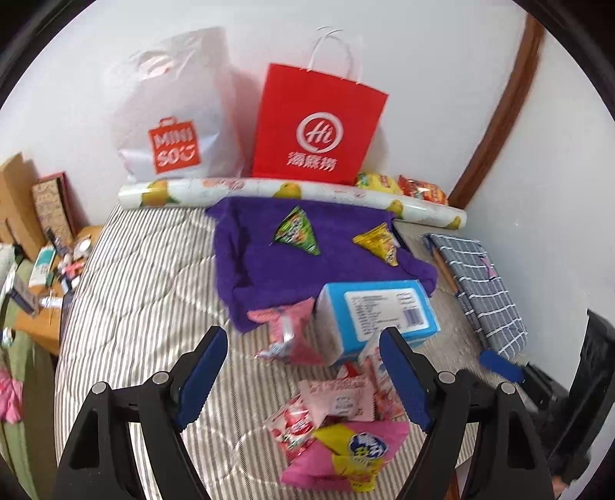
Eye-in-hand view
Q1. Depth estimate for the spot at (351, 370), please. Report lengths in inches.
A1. 10.0

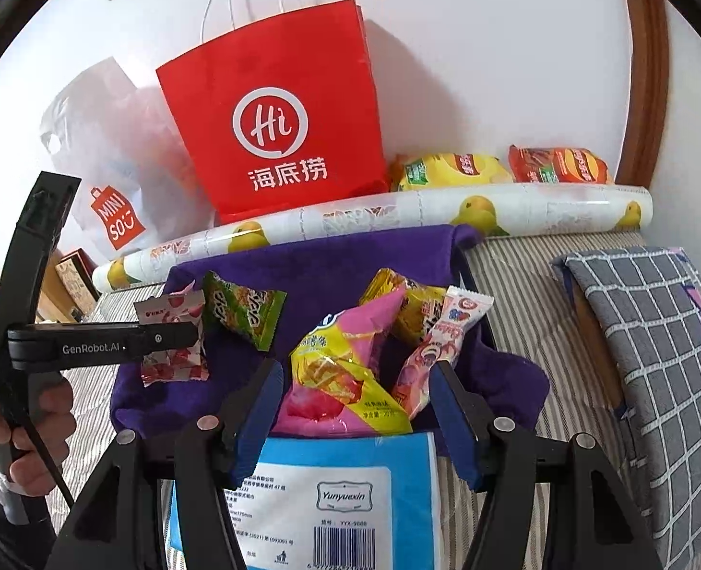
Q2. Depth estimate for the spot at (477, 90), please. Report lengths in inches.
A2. 12.8

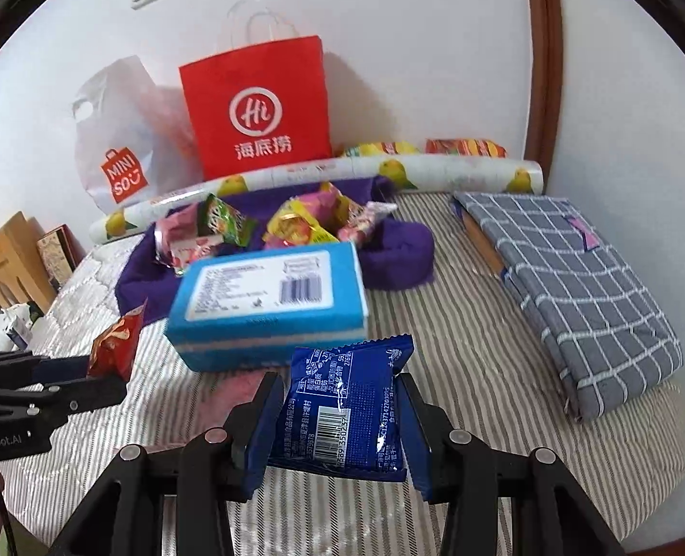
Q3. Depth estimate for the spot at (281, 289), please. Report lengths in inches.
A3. 8.5

